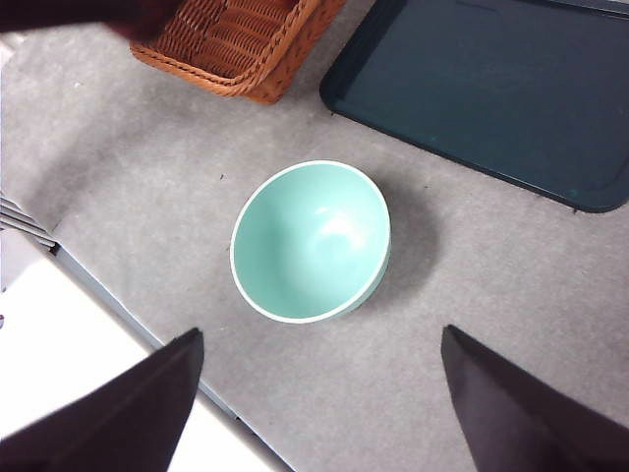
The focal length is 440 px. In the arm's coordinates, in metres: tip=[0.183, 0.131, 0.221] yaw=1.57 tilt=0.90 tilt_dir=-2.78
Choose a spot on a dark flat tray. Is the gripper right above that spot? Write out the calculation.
Dark flat tray: at (492, 88)
Spot straight below the gripper: (443, 405)
Error right in the image: about 0.065 m
Error up in the image: about 0.232 m
Image right, in the arm's axes = (cos(yaw), sin(yaw)) = (cos(1.57), sin(1.57)) = (0.001, 1.000)
Image up, in the arm's axes = (-sin(yaw), cos(yaw)) = (-1.000, 0.001)
Move = error right * image right + error up * image up = 0.065 * (0.001, 1.000) + 0.232 * (-1.000, 0.001) = (-0.232, 0.065) m
New position = tip + move = (0.183, 0.131) + (-0.232, 0.065) = (-0.049, 0.196) m
Length of the move = sqrt((-0.232)^2 + 0.065^2) = 0.241 m
Lined up (within 0.02 m)? 0.241 >= 0.02, so no
